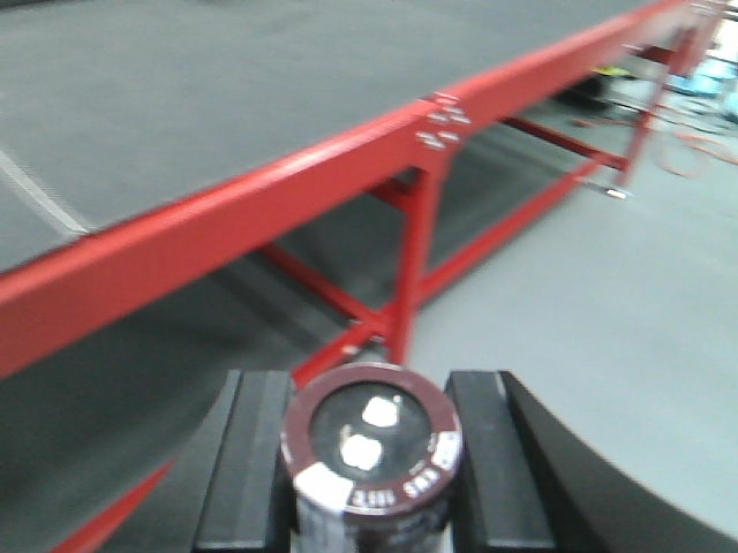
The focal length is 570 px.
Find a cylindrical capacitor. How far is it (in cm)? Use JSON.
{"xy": [373, 432], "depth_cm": 9.9}
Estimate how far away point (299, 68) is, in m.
0.923
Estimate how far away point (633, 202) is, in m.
2.224
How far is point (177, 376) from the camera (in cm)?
142.8
